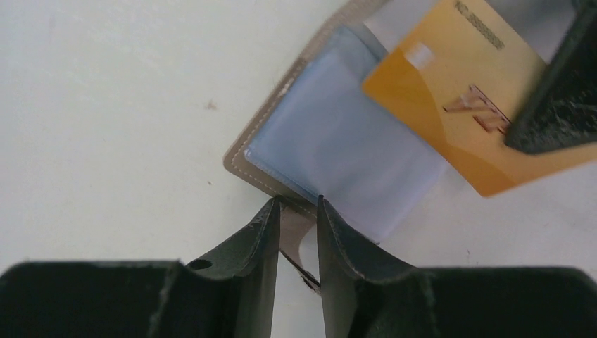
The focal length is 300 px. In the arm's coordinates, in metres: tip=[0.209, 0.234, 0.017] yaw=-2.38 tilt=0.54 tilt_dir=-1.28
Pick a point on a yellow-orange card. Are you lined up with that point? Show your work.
Yellow-orange card: at (453, 82)
Where the gripper would land: (296, 200)
Offset right in the picture ≈ 0.059 m
Offset up in the picture ≈ 0.058 m
Picture right, in the arm's axes = (cos(yaw), sin(yaw)) = (cos(-2.38), sin(-2.38)) = (-0.724, -0.690)
Picture up, in the arm's axes = (-sin(yaw), cos(yaw)) = (0.690, -0.724)
Move = offset right × picture right + offset up × picture up = 0.059 × (-0.724, -0.690) + 0.058 × (0.690, -0.724) = (-0.003, -0.083) m
New position = tip + move = (0.209, 0.234) + (-0.003, -0.083) = (0.206, 0.151) m
Distance to move = √((-0.003)² + (-0.083)²) = 0.083 m
Lined up (within 0.02 m)? 0.083 ≥ 0.02, so no
